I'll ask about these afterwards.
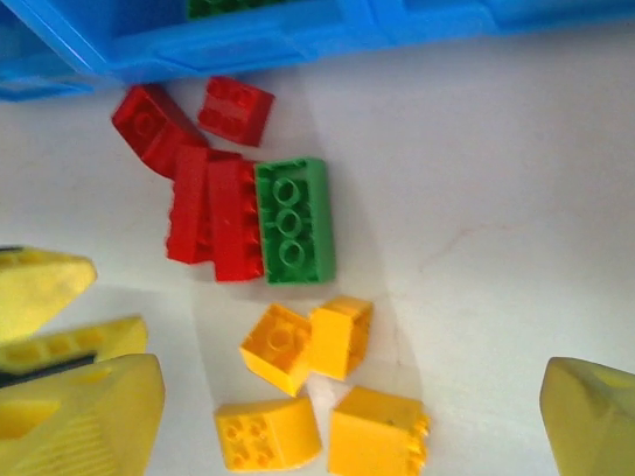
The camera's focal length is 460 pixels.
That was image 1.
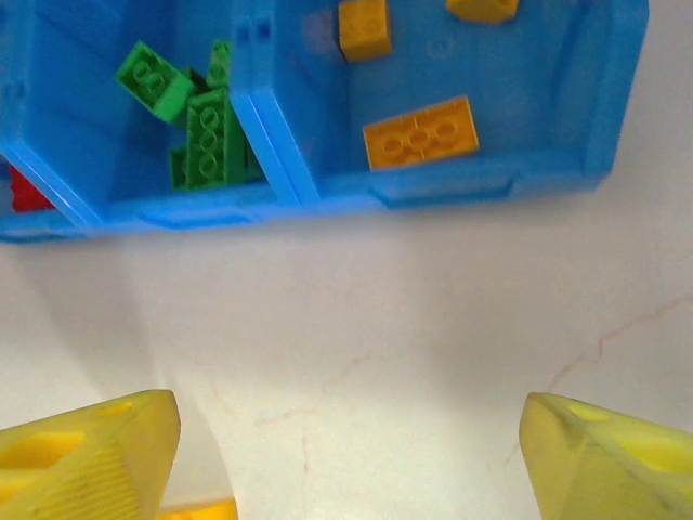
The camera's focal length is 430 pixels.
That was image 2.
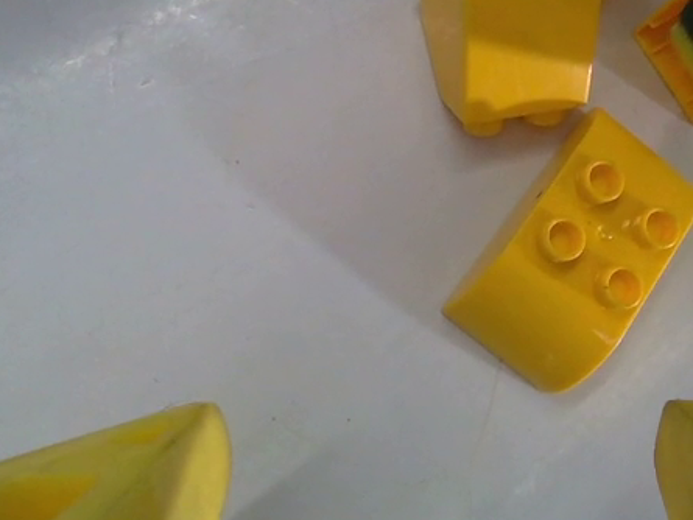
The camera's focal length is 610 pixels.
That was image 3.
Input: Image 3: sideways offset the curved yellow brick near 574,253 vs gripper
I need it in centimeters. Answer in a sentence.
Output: The lateral offset of the curved yellow brick near 574,253 from the gripper fingertips is 3 cm to the right.
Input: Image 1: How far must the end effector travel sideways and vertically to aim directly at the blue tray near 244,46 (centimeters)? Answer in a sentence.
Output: Along its own axes, the gripper should go toward the blue tray near 244,46 by 5 cm to the left and 5 cm up.
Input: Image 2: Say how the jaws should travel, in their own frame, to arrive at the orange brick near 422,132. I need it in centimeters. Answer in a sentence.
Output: I can touch the orange brick near 422,132 with my fingertips by moving 4 cm to the right, 3 cm up and 19 cm forward.
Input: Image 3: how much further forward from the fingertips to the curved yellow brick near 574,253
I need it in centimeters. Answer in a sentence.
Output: The axial distance from the jaws to the curved yellow brick near 574,253 is 4 cm.
